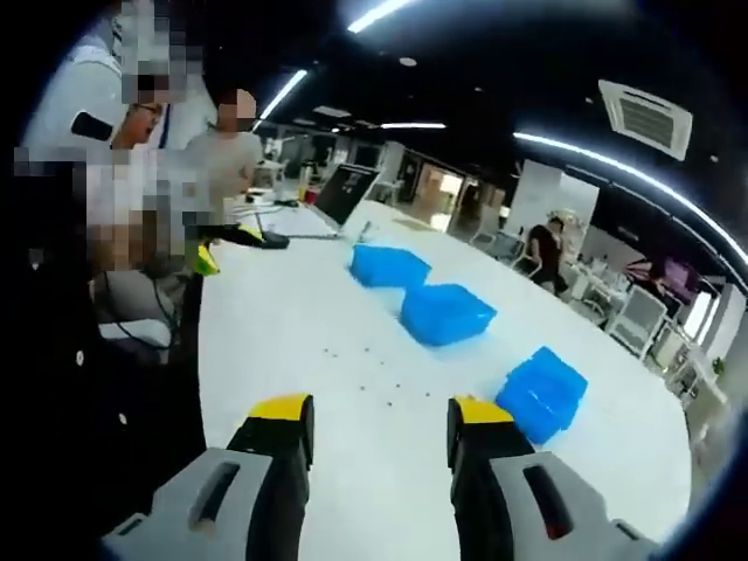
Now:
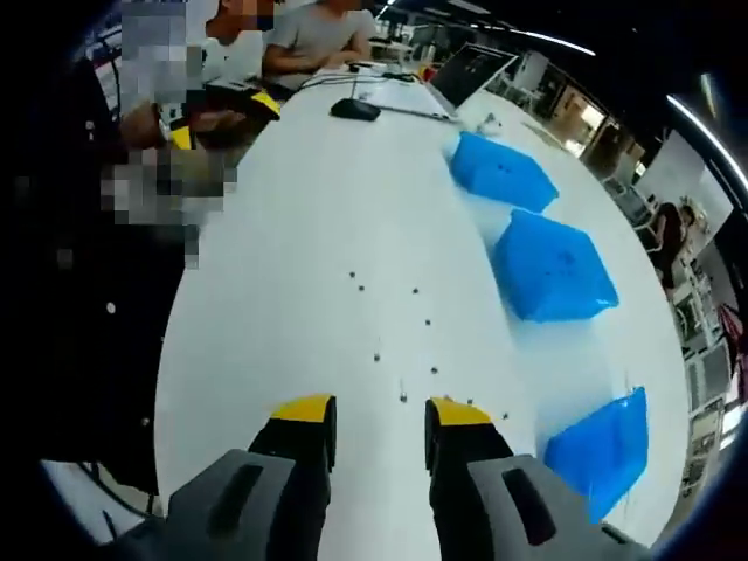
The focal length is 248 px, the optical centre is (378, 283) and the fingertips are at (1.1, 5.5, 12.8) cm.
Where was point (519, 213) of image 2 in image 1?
[410, 287]
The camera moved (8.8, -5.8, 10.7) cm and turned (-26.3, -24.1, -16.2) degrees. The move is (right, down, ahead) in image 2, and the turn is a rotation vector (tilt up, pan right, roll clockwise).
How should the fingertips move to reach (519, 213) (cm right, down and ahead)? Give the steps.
Same point in image 1: (410, 287)
Lens distortion: too large to triangulate
Depth by eye: about 24.1 cm
Right of the camera: about 16.0 cm
Down from the camera: about -8.0 cm
From the fingertips = (right, down, depth) - fingertips = (16.0, -8.0, 24.1) - (1.1, 5.5, 12.8) = (14.9, -13.5, 11.3) cm
If I closed now, would that point be between the fingertips? no
